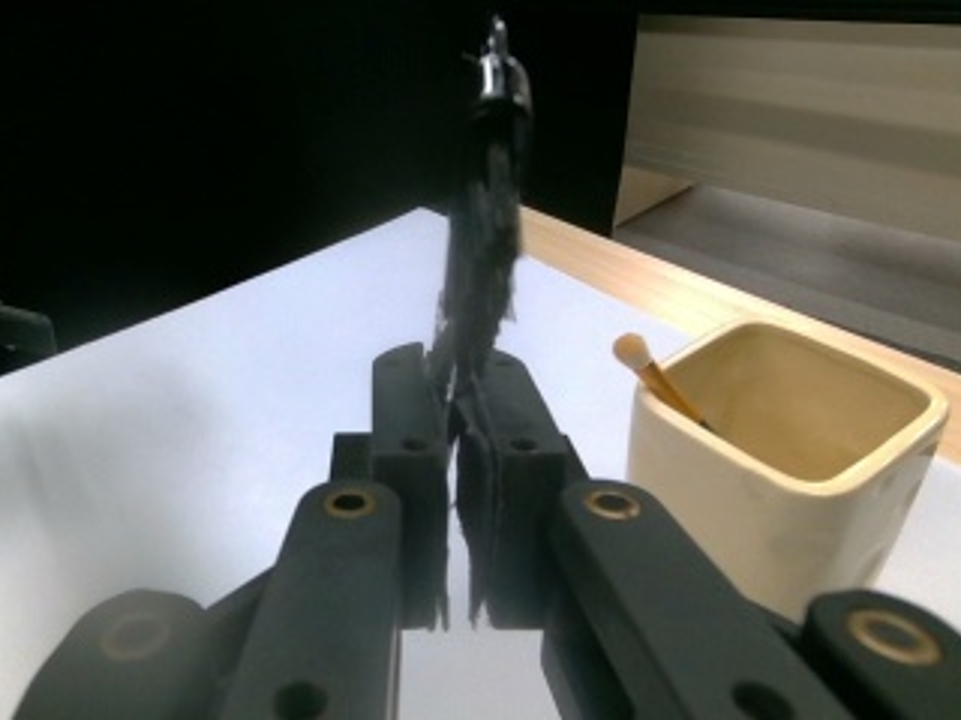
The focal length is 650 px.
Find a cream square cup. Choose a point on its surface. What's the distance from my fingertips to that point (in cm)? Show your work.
Where the fingertips would meet: pixel (437, 395), depth: about 11.2 cm
Cream square cup: pixel (788, 487), depth: about 20.3 cm
Forward = object depth - fingertip depth = 20.3 - 11.2 = 9.1 cm
Right of the fingertips: about 11.7 cm
Down from the fingertips: about 3.4 cm
Straight-line distance = sqrt(forward^2 + right^2 + down^2) = sqrt(9.1^2 + 11.7^2 + 3.4^2) = 15.2 cm
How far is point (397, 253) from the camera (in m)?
0.614
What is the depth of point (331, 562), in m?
0.061
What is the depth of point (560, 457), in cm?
7.5
